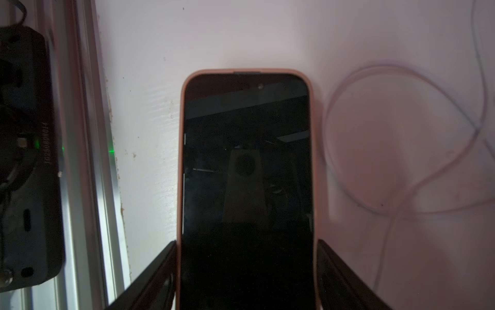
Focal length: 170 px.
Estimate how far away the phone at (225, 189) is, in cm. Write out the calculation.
Real size ≈ 7.1 cm
Endpoints: (178, 189), (312, 189)
Size in pixels = 312 − 178 = 134 px
Depth = focal length × real size / size in pixels = 170 × 7.1 / 134 = 9.0 cm
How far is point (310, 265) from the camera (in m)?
0.086
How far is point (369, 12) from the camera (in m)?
0.126
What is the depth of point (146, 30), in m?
0.147
